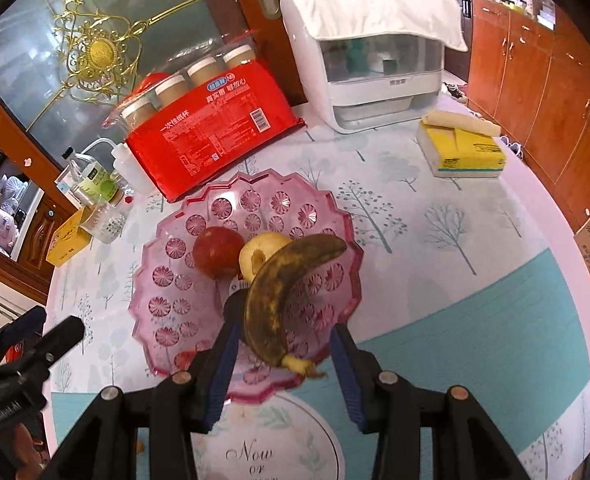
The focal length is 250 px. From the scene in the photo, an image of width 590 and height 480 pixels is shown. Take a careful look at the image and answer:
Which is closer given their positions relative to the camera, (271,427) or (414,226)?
(271,427)

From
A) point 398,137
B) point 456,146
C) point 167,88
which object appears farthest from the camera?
point 398,137

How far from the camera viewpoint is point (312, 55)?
0.996ft

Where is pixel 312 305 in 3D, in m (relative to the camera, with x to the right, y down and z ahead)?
(0.018, 0.068, 0.255)

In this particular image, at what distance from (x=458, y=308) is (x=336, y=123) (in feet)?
1.126

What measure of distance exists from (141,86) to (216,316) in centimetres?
42.4

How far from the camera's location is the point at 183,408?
0.192 feet

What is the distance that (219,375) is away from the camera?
78mm

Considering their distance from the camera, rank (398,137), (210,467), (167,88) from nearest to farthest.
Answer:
(210,467)
(167,88)
(398,137)

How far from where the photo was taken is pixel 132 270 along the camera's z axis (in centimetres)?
37.7

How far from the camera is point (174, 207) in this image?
432mm

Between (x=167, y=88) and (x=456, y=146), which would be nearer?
(x=456, y=146)

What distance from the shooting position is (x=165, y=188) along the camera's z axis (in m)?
0.399

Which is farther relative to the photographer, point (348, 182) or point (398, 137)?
point (398, 137)

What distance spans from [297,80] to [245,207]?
1.095 ft

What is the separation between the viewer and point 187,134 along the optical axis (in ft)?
1.193

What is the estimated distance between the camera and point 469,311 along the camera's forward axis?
23.5 cm

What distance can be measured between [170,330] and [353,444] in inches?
9.70

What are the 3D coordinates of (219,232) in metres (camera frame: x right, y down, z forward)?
(-0.087, -0.009, 0.281)

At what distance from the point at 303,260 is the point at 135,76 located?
53.9 centimetres

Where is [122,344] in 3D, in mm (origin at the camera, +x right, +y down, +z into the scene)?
(-274, 160, 304)

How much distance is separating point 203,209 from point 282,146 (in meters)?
0.203

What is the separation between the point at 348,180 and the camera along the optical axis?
14.59 inches
